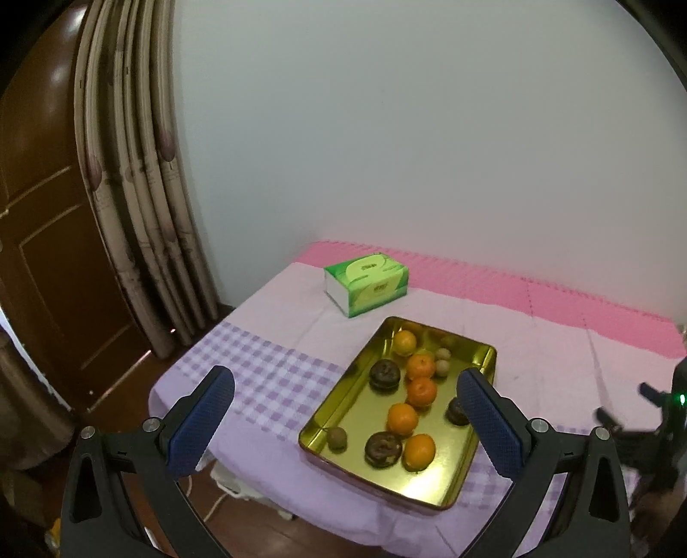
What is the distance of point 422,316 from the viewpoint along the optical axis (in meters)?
0.461

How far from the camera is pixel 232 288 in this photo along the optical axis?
3.669 ft

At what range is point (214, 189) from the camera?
2.785ft

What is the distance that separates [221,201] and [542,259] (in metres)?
1.031

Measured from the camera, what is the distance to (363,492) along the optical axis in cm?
22.4

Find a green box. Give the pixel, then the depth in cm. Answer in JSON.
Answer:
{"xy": [366, 283], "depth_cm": 45.1}

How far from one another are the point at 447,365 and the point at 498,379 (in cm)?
9.0

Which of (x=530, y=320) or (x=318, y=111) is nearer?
(x=530, y=320)

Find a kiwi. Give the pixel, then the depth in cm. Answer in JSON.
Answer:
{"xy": [336, 438], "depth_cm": 26.6}

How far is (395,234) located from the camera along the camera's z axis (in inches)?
25.67

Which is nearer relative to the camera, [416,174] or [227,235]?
[416,174]

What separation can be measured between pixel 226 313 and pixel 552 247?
1317mm

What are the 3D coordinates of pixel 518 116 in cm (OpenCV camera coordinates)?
(35.6, -35.5, 36.2)

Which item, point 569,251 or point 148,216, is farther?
point 148,216

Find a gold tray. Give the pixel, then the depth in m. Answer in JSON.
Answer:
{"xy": [344, 399], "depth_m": 0.325}

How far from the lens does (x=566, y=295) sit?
47.1cm

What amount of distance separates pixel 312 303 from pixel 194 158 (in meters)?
0.809

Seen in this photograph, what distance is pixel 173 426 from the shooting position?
0.061 metres

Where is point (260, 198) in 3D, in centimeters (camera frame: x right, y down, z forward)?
(-27.0, -29.7, 77.9)

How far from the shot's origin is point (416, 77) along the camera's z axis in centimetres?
41.1

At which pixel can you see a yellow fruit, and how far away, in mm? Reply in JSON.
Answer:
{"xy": [405, 342], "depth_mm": 372}
